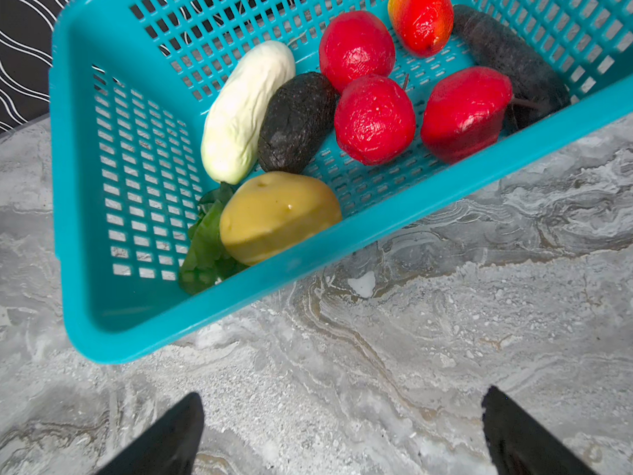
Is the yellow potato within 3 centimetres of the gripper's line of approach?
no
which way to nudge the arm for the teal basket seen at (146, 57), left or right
left
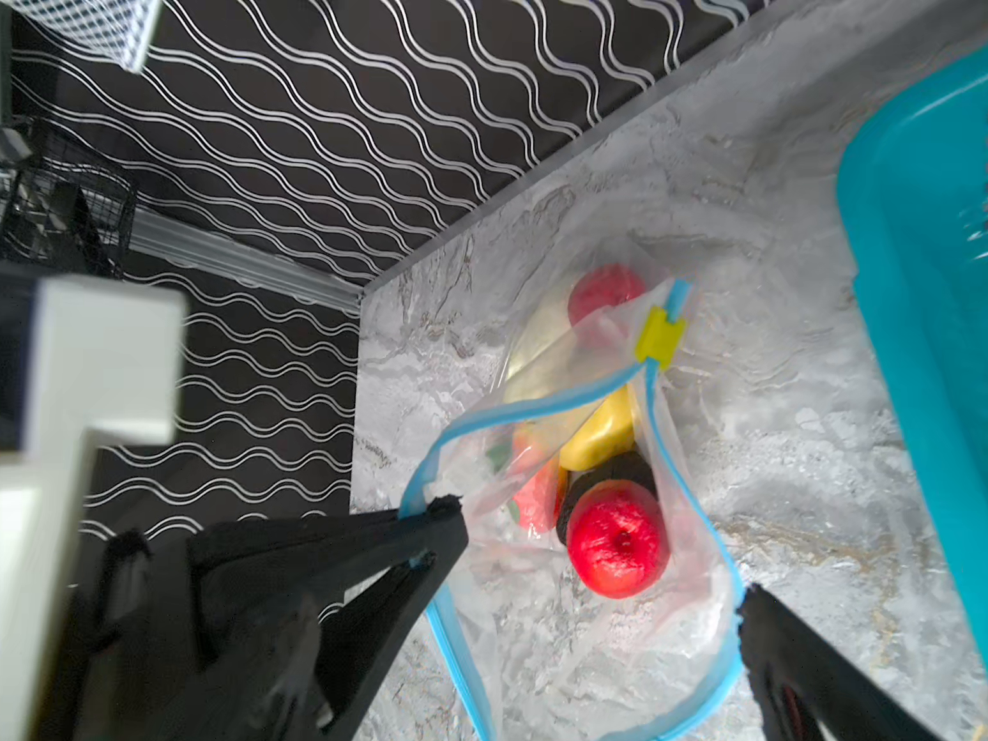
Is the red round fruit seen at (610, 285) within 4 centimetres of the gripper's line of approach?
no
